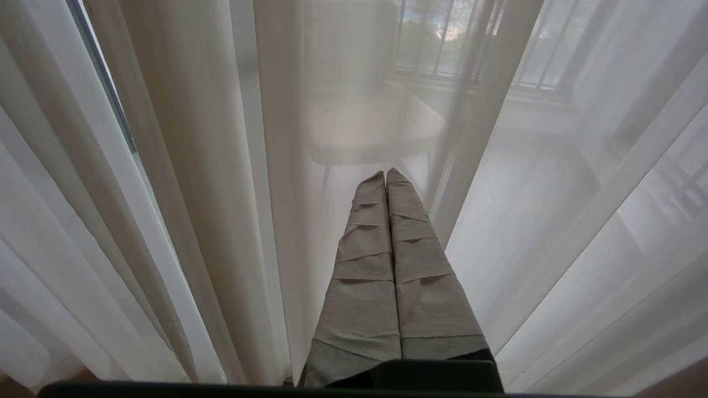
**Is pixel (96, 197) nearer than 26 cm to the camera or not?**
No

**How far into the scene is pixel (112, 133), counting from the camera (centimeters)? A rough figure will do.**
39

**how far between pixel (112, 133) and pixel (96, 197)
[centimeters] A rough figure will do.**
10

